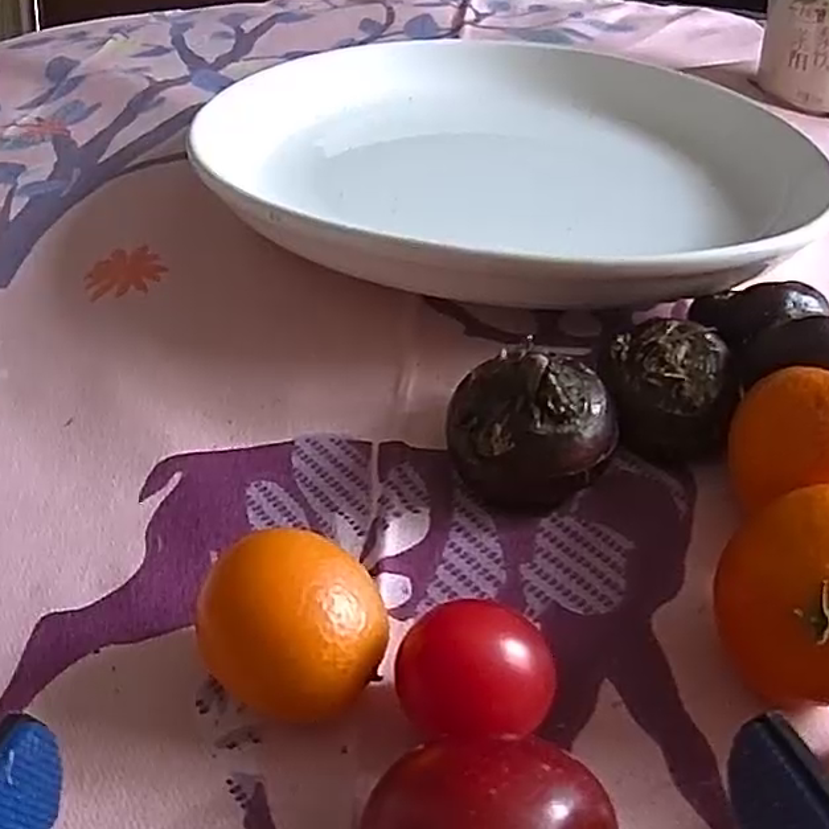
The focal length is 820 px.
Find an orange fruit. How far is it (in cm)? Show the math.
Location: (287, 614)
Edge pixels: (213, 567), (368, 684)
Span in pixels = sqrt((368 - 213)**2 + (684 - 567)**2) = 194 px
Physical span ~ 3.5 cm
Distance from the camera = focal length * physical span / span in pixels = 820 * 3.5 / 194 = 14.8 cm
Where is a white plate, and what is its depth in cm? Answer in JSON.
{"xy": [464, 172], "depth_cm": 31.4}
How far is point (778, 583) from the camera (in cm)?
14.0
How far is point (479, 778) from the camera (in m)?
0.112
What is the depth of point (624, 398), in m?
0.203
